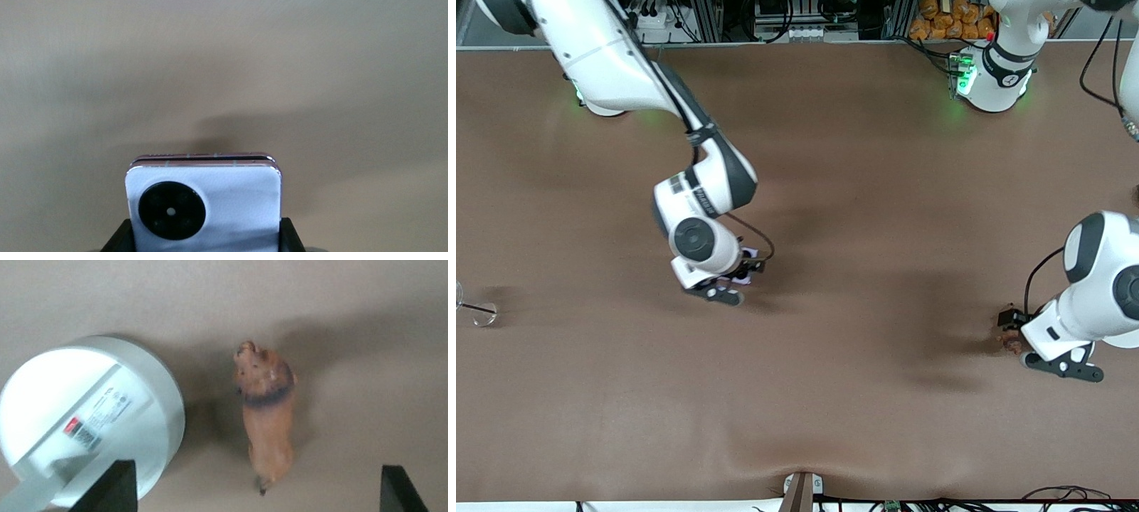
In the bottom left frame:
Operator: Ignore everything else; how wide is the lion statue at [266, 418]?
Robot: That'd be about 3.2 centimeters.
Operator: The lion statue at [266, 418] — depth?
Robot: About 23.2 centimeters from the camera.
